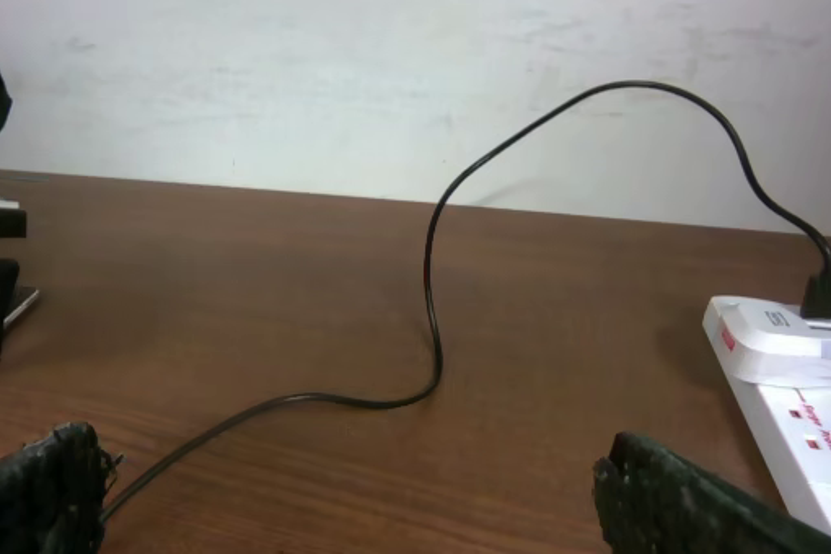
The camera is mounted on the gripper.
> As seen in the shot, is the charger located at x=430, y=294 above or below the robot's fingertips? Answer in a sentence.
The charger located at x=430, y=294 appears above the robot's fingertips in the shot.
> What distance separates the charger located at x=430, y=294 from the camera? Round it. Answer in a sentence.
In this image, the depth of the charger located at x=430, y=294 is roughly 45 centimeters.
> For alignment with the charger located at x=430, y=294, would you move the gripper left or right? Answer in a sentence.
The side of the gripper that the charger located at x=430, y=294 is on is the right.
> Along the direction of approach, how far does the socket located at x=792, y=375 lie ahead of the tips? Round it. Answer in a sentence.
In the gripper's forward direction, the gap from the tips to the socket located at x=792, y=375 measures 18 centimeters.
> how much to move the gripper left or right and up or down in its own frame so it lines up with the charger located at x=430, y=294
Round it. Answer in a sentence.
The in-plane displacement from the gripper axis to the charger located at x=430, y=294 amounts to 6 centimeters to the right and 14 centimeters down.
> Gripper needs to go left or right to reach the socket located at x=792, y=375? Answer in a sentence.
The socket located at x=792, y=375 lies to the gripper's right.
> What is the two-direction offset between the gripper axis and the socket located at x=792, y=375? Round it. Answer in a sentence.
Aligning the claw with the socket located at x=792, y=375 in the gripper frame takes 25 centimeters to the right and 11 centimeters down.
